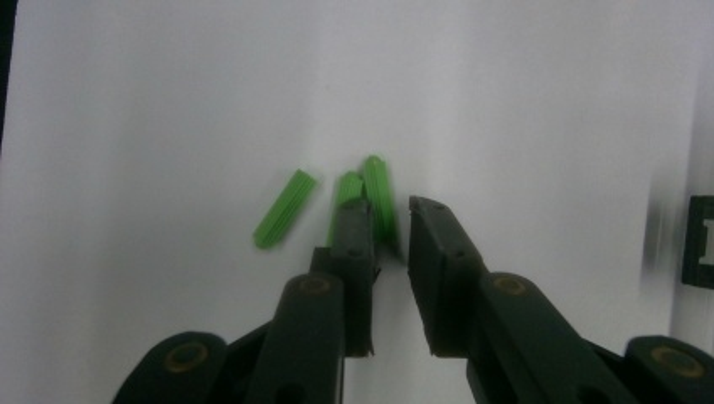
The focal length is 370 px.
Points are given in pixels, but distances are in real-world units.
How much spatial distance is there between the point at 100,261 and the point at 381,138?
9.1cm

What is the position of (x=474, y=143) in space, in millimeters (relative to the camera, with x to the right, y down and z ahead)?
(36, -18, 113)

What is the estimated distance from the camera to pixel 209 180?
109mm

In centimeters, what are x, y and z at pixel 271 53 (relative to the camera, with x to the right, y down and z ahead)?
(-2.5, -4.4, 10.9)

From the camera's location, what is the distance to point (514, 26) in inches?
4.44

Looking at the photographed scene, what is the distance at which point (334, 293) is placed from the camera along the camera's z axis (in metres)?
0.062

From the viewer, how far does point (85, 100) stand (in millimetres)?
106

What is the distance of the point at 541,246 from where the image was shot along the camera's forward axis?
0.115 meters

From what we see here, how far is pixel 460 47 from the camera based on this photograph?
0.367 feet

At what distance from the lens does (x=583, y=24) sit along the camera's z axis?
11.4 cm

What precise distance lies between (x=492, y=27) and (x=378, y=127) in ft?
0.155

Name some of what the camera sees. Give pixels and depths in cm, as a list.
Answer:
- white table sheet (522, 108): 11.4 cm

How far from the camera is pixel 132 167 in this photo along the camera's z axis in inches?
4.23

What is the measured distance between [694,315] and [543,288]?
0.169 feet

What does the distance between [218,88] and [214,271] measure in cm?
5.5
